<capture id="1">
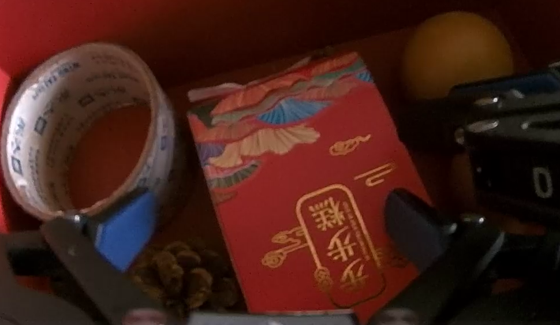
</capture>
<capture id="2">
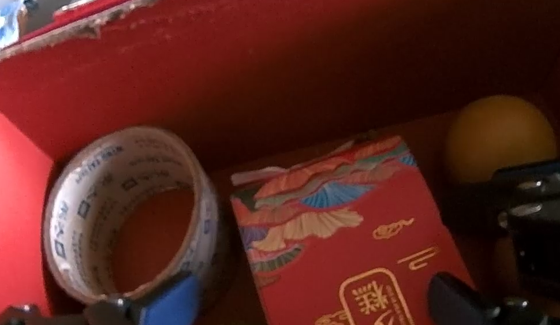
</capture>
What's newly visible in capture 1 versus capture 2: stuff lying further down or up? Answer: down
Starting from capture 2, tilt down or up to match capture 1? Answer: down
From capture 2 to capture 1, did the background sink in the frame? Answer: no
